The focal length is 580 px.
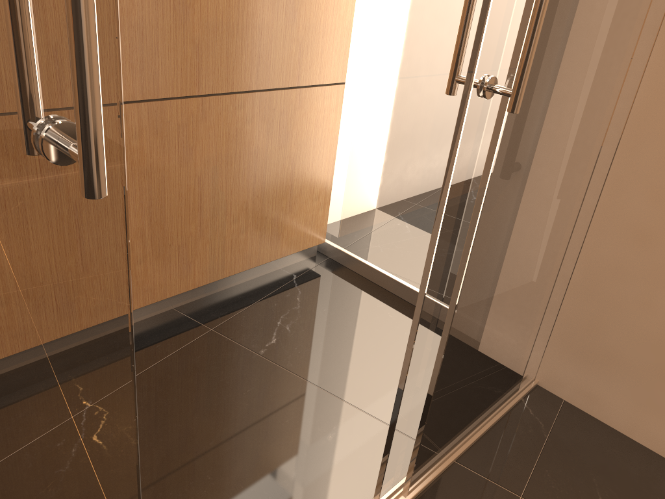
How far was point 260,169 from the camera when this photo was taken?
8.17ft

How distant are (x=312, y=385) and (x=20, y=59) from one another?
1.80m

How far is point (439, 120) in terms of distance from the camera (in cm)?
243

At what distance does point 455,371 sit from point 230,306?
49.5 inches

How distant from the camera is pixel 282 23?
226 centimetres

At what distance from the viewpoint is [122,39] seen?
1.83 m

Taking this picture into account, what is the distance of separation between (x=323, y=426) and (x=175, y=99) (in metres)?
1.27

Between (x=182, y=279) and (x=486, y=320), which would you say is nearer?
(x=486, y=320)

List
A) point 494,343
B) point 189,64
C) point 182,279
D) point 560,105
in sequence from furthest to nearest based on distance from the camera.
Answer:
point 182,279, point 189,64, point 494,343, point 560,105

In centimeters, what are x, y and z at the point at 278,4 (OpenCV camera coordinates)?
(-21, -94, 222)

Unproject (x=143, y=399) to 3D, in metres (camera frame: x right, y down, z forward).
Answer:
(-0.66, 0.53, 2.01)

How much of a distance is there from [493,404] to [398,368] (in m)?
0.43

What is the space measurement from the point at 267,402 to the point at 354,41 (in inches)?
64.5

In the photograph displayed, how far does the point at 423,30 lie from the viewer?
2375 millimetres

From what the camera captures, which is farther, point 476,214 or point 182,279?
point 182,279

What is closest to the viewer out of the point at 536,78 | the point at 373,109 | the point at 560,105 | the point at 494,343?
the point at 536,78

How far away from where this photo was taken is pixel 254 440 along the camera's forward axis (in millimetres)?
1908

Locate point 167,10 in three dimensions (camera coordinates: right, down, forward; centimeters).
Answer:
(-54, -79, 190)

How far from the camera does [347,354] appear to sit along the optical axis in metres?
2.38

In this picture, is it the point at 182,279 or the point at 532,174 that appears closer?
the point at 532,174

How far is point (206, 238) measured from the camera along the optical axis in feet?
7.96

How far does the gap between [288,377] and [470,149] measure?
1288mm

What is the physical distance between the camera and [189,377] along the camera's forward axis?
2.14 metres
